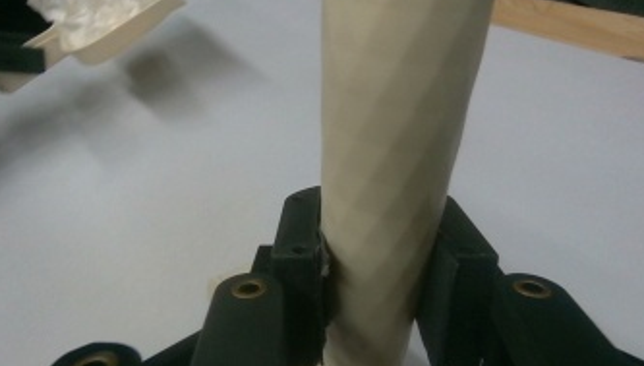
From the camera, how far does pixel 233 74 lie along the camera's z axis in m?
0.427

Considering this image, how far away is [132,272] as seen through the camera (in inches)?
11.01

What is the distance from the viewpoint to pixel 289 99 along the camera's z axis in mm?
377

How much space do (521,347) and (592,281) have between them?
19.0 centimetres

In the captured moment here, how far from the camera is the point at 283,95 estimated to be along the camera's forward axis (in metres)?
0.384

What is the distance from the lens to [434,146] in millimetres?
65

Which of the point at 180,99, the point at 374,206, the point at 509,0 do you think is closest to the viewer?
the point at 374,206

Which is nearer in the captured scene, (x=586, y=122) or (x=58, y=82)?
(x=586, y=122)

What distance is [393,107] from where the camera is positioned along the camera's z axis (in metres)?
0.061

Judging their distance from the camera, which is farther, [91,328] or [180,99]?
[180,99]

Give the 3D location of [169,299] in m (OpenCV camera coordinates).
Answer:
(-0.095, 0.072, 0.259)

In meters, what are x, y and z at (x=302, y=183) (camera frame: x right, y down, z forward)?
(-0.014, 0.000, 0.303)

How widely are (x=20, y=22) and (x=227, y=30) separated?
1.143ft

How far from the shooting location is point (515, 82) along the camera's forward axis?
33.2 centimetres

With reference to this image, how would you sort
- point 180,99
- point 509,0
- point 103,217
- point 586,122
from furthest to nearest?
point 509,0 > point 180,99 > point 103,217 > point 586,122

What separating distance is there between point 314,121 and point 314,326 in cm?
28.2

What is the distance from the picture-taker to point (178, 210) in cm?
31.0

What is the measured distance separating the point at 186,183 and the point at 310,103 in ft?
0.406

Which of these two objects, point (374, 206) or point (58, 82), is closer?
point (374, 206)

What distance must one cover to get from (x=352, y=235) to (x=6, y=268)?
339 mm

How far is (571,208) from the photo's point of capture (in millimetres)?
246

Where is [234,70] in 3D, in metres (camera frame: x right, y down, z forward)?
(-0.088, -0.113, 0.431)

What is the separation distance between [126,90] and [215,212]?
9.19 inches
